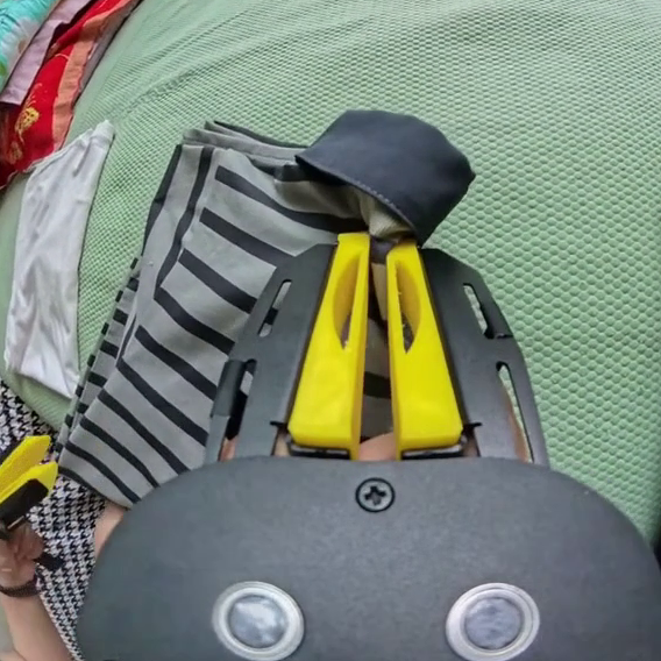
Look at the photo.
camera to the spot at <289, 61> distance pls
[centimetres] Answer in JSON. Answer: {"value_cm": 30.9}
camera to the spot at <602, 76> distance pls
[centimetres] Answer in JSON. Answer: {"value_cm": 17.6}
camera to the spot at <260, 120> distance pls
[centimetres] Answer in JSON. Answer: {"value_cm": 31.3}
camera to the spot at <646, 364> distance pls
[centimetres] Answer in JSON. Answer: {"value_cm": 17.8}
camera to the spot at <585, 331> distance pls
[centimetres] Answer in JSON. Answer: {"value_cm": 19.8}
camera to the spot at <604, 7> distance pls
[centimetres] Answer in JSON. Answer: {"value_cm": 15.9}
